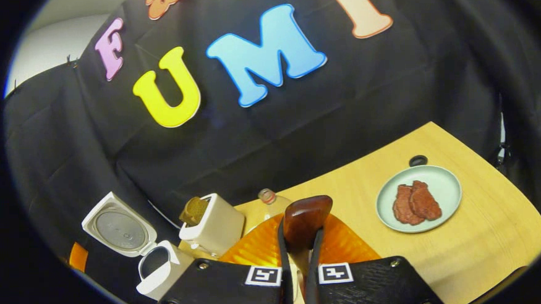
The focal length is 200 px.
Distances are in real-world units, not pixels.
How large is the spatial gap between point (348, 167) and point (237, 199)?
553 millimetres

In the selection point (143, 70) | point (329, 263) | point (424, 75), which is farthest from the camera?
point (143, 70)

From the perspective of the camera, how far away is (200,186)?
924mm

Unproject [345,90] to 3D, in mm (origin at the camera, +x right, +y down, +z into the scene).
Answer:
(258, -240, 631)

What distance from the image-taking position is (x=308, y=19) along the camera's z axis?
1.751 ft

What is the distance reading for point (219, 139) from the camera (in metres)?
0.802

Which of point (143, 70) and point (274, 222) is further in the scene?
point (143, 70)

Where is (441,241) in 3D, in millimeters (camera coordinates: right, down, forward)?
(323, 225, 250)

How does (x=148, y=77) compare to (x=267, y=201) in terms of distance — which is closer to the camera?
(x=267, y=201)

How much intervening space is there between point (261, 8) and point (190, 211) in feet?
2.669

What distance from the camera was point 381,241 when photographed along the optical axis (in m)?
0.357

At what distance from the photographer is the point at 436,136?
46.8cm

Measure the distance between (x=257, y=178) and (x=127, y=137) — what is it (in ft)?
2.360

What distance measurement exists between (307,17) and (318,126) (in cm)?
45.9

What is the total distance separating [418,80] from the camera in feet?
1.773

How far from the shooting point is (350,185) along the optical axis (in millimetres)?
572

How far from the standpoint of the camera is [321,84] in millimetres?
637

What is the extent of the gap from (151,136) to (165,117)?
0.146 meters

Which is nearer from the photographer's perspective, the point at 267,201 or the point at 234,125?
the point at 267,201

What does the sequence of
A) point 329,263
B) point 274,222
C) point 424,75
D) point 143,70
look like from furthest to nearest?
point 143,70
point 424,75
point 274,222
point 329,263

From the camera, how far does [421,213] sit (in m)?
0.319

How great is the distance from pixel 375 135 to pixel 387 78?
0.825ft

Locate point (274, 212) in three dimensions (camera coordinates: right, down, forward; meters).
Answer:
(0.006, 0.151, 0.421)
